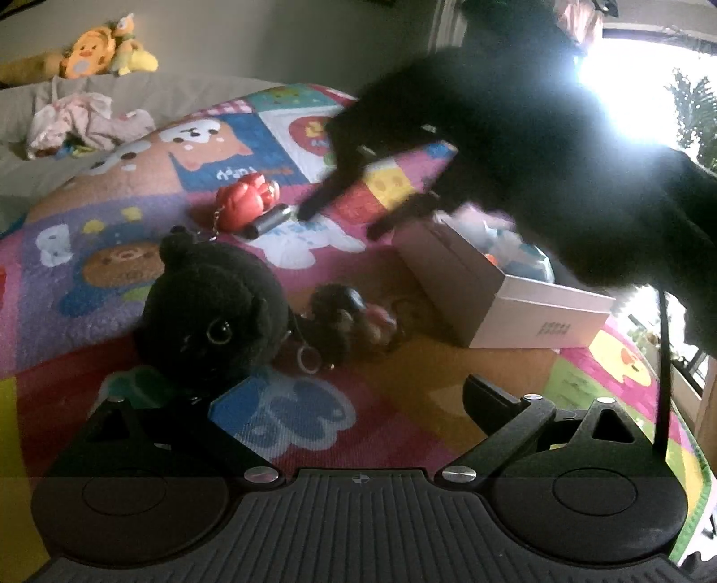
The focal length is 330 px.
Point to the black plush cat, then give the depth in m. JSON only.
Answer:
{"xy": [211, 310], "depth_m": 0.132}

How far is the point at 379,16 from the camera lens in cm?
108.3

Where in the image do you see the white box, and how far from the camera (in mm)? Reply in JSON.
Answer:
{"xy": [507, 310], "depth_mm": 242}

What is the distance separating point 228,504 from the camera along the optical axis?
5.1 cm

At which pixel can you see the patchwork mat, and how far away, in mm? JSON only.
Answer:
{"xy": [90, 278], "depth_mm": 195}

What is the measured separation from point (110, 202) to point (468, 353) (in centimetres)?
36.8

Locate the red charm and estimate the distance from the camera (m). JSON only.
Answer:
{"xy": [247, 202], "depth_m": 0.313}

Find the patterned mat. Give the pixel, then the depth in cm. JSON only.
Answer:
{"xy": [403, 431], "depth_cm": 17.2}

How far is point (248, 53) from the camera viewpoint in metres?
1.06

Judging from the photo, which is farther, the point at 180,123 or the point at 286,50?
the point at 286,50

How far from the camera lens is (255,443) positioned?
141mm

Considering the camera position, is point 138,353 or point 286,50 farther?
point 286,50

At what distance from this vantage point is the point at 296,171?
46.3cm

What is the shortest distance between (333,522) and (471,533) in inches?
0.94

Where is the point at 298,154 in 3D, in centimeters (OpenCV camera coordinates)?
(-9.6, -22.2, 48.7)

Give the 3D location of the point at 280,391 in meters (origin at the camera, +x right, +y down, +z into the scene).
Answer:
(-0.042, 0.052, 0.173)

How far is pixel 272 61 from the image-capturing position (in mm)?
1110

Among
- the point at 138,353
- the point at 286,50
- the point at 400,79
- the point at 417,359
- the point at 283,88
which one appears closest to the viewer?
the point at 400,79

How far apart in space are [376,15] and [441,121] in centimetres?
149.8

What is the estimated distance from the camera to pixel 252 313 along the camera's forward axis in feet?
0.45

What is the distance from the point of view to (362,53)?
1.17 metres
